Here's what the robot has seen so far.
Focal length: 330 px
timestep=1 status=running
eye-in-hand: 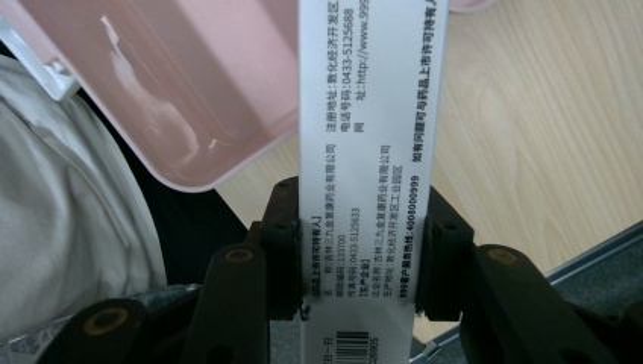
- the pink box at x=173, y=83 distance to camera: 11.0 inches
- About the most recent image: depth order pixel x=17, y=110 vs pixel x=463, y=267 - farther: pixel x=17, y=110
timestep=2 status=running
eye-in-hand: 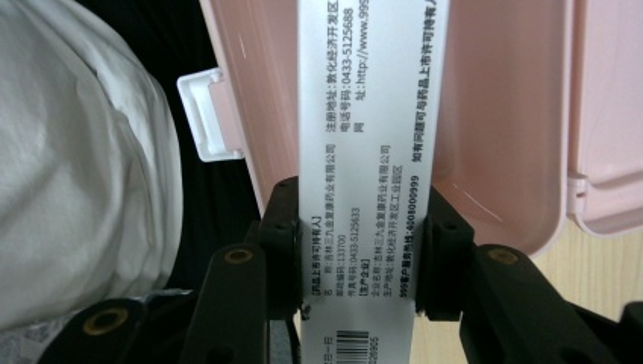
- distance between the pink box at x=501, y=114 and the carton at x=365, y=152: 6.7 inches
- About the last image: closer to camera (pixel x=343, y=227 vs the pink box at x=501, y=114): pixel x=343, y=227
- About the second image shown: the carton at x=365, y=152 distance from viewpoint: 3.0 inches
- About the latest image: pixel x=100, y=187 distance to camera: 11.1 inches
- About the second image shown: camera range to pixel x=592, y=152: 7.7 inches
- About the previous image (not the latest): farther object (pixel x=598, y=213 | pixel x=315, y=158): pixel x=598, y=213
